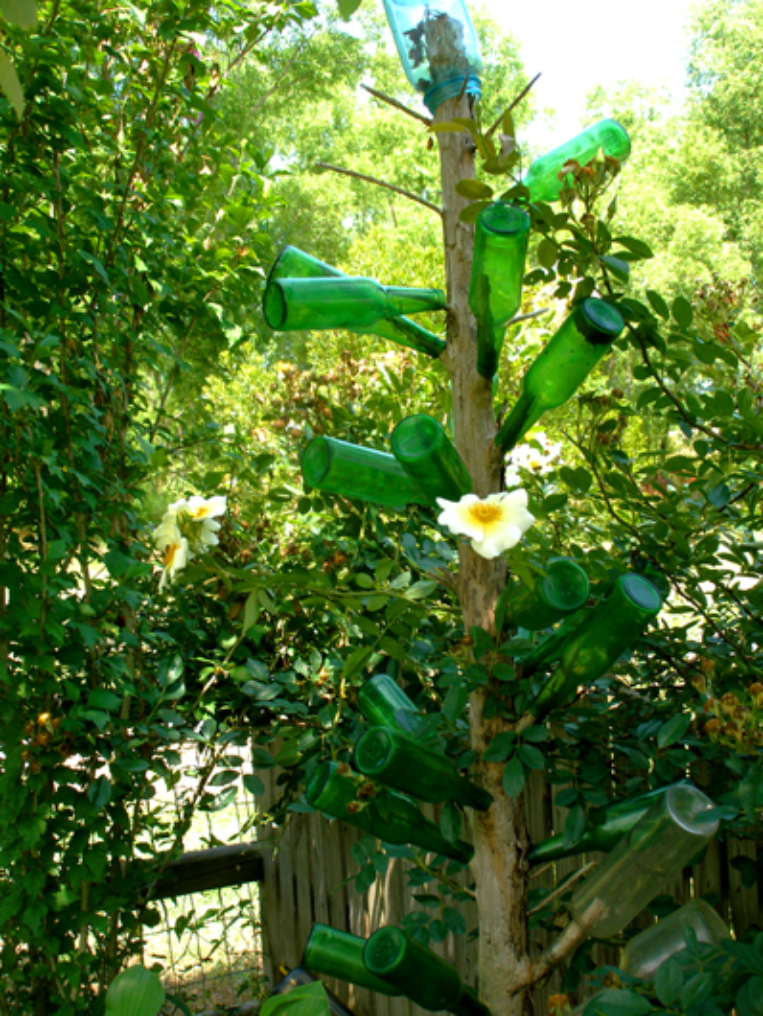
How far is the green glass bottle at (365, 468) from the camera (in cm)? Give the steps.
Endpoints: (301, 468), (428, 502)
Actual span: about 13.9 cm
Span in the image = sqrt((428 - 301)^2 + (502 - 468)^2) = 131 px
Focal length: about 840 px
Distance from the camera = focal length * actual span / span in the image = 840 * 13.9 / 131 = 89.1 cm
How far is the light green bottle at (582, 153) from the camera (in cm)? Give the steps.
Endpoints: (528, 190), (626, 132)
Actual span: about 13.2 cm
Span in the image = sqrt((626 - 528)^2 + (190 - 132)^2) = 114 px
Distance from the camera = focal length * actual span / span in the image = 840 * 13.2 / 114 = 97.3 cm
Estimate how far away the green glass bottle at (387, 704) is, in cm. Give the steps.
Endpoints: (362, 685), (398, 728)
Actual span: about 6.5 cm
Span in the image = sqrt((398 - 362)^2 + (728 - 685)^2) = 56 px
Distance from the camera = focal length * actual span / span in the image = 840 * 6.5 / 56 = 97.5 cm
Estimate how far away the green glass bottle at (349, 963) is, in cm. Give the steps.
Endpoints: (303, 961), (401, 994)
Actual span: about 11.1 cm
Span in the image = sqrt((401 - 303)^2 + (994 - 961)^2) = 103 px
Distance from the camera = focal length * actual span / span in the image = 840 * 11.1 / 103 = 90.5 cm
